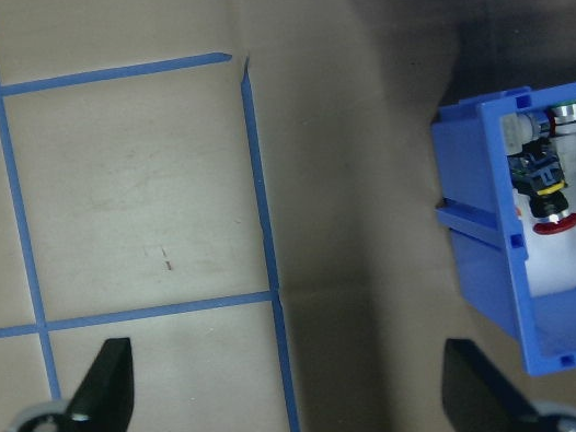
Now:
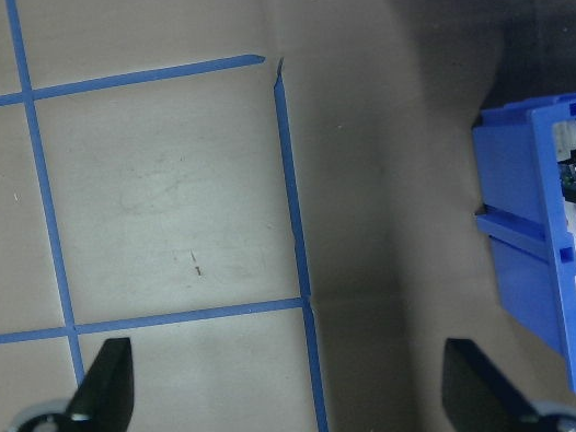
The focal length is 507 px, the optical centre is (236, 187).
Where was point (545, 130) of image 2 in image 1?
[494, 122]
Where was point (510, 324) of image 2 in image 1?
[470, 312]
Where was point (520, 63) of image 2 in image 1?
[475, 63]
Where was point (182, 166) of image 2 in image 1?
[152, 163]
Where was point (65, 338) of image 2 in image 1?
[36, 335]
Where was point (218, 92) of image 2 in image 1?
[187, 89]
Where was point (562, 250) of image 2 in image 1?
[512, 237]
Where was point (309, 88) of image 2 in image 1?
[275, 85]
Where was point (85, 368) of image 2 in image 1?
[56, 365]
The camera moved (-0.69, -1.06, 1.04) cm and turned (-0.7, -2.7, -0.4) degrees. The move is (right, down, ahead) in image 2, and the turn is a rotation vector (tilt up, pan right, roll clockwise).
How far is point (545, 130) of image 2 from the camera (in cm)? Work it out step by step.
Same point in image 1: (494, 122)
Lens distortion: small
Corrected for the turn = (494, 122) rotated by (0.7, 2.7, 0.4) degrees = (526, 116)
Parallax in x = 526 - 545 = -19 px
Pixels from centre = 526 - 236 = 290 px
Depth = (focal length × move right - pixels from centre × move ahead) / parallax = (507 × (-0.69) - 290 × 1.04) / (-19) = (-349.83 - 301.6) / (-19) = -651.43 / (-19) = 34.3 cm
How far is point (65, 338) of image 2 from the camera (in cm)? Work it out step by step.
Same point in image 1: (36, 335)
Lens distortion: small
Corrected for the turn = (36, 335) rotated by (0.7, 2.7, 0.4) degrees = (63, 325)
Parallax in y = 325 - 338 = -13 px
Pixels from centre = 325 - 187 = 138 px
Depth = (focal length × move down - pixels from centre × move ahead) / parallax = (507 × (-1.06) - 138 × 1.04) / (-13) = (-537.42 - 143.52) / (-13) = -680.94 / (-13) = 52.4 cm
